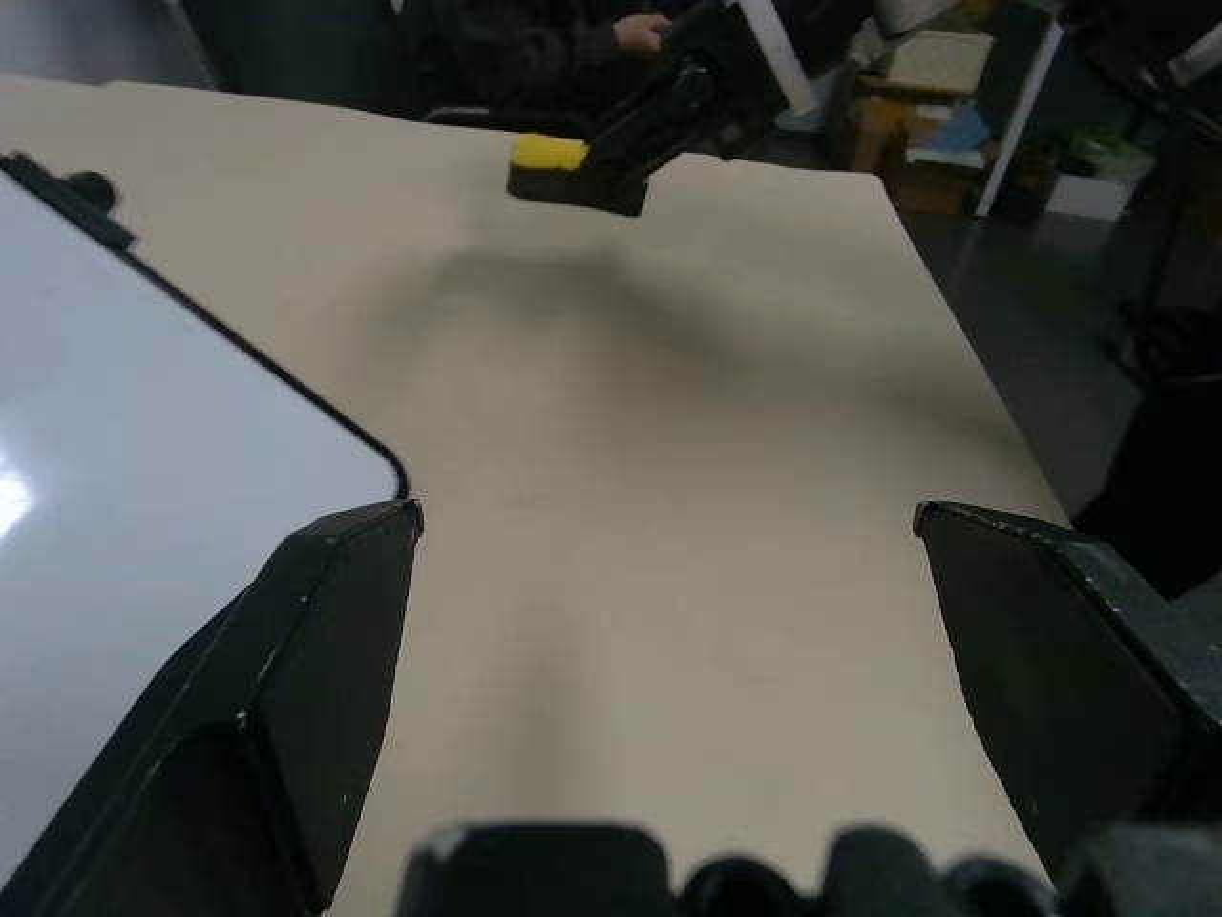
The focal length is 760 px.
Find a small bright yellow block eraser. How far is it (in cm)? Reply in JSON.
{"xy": [537, 151], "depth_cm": 36.1}
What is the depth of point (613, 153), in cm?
34.7
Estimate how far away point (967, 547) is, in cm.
9.1
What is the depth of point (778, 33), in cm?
30.2
